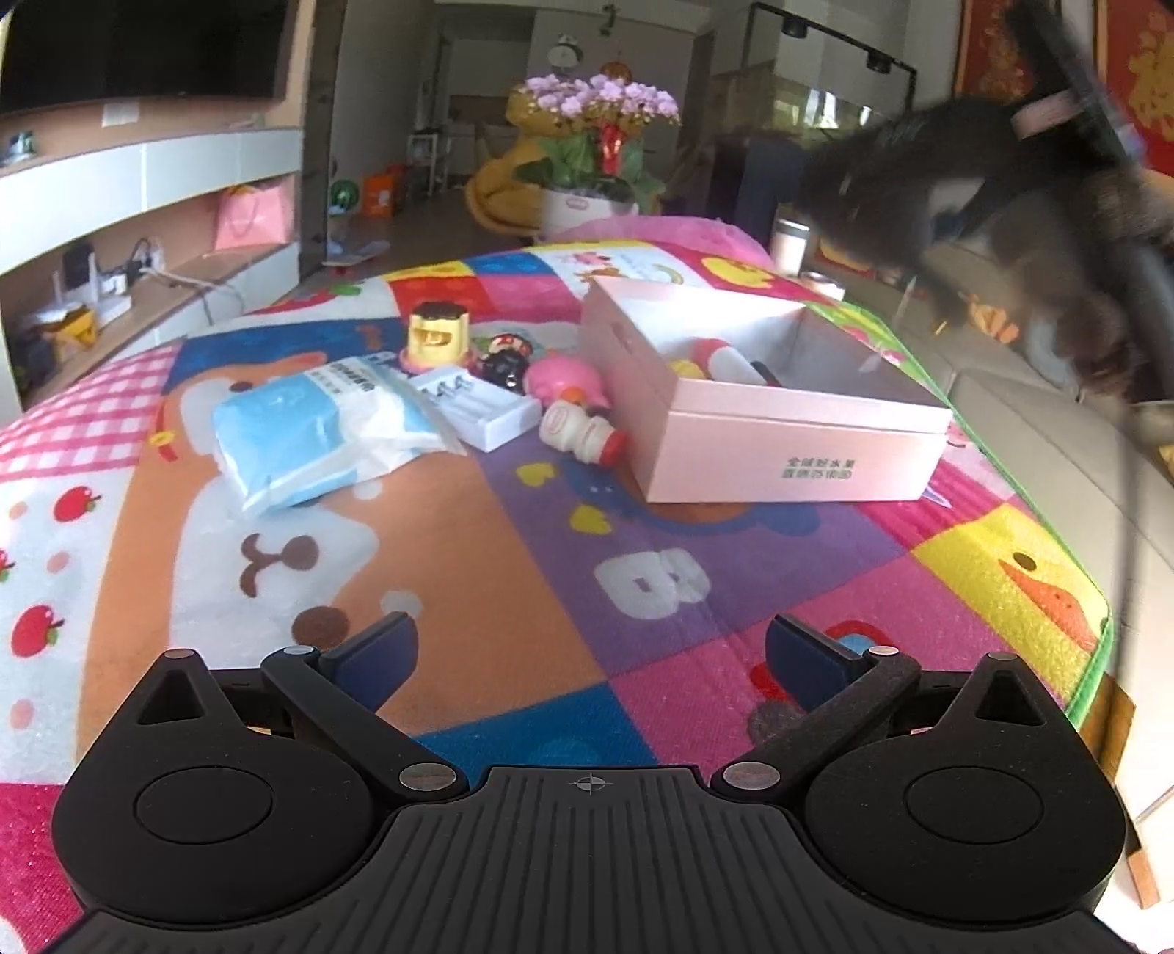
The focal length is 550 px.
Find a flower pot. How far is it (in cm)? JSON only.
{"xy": [564, 210], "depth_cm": 118.5}
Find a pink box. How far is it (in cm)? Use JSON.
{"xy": [850, 428], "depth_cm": 26.9}
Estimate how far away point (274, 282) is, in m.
1.754
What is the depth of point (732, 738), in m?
0.165
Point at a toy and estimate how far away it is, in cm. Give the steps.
Location: (569, 428)
Opposite edges: (543, 415), (621, 454)
Apparent span = sqrt((621 - 543)**2 + (454 - 415)**2) = 87 px
Physical span ~ 4.5 cm
Depth = focal length * physical span / apparent span = 550 * 4.5 / 87 = 28.4 cm
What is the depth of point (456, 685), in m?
0.169
